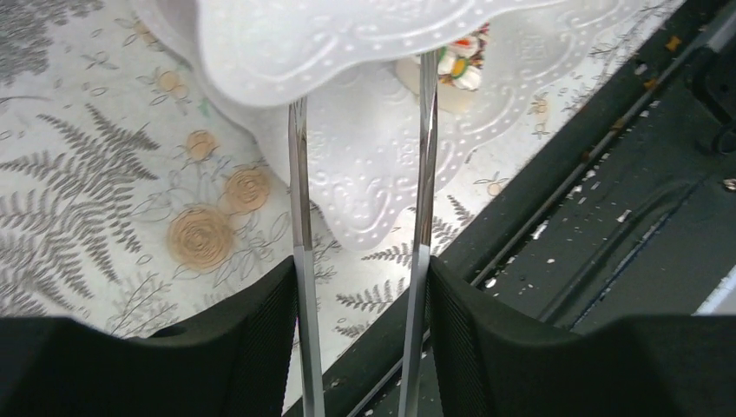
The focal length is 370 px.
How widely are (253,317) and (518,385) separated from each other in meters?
0.057

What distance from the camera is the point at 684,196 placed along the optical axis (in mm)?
252

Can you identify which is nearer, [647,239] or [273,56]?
[273,56]

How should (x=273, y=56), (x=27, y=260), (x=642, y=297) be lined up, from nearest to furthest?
(x=273, y=56) → (x=27, y=260) → (x=642, y=297)

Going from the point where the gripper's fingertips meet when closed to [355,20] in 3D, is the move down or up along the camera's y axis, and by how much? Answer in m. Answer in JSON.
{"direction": "up", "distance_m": 0.070}

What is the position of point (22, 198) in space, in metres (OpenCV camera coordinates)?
(-0.208, -0.008, 0.221)

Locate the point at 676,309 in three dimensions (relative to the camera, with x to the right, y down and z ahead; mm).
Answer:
(207, 66, 249)

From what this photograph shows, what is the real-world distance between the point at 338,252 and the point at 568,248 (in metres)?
0.153

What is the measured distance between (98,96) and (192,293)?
0.133 meters

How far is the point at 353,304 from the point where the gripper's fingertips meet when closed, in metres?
0.096

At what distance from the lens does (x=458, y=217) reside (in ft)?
0.796

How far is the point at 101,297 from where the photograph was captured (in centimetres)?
22.4

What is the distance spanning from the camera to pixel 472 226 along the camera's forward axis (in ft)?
0.800

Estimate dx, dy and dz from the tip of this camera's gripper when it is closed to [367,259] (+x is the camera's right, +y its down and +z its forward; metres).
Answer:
(0.001, 0.011, 0.088)

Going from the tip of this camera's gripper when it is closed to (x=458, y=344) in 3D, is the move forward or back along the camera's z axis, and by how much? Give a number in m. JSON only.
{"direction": "back", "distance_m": 0.056}

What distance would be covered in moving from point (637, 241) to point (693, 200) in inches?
1.89

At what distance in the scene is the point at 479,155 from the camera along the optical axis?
0.801 feet

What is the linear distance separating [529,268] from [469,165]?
0.255 feet

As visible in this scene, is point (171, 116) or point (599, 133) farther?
point (599, 133)

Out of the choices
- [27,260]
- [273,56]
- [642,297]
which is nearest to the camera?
[273,56]

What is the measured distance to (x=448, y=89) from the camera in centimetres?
23.0

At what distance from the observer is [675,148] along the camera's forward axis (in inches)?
9.94

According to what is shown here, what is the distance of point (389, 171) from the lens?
23.0 cm

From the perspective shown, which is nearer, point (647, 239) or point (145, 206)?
point (145, 206)

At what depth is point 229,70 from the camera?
0.086 m

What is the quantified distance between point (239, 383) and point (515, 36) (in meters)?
0.247

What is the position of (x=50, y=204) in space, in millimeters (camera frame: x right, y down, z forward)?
(-192, -5, 222)
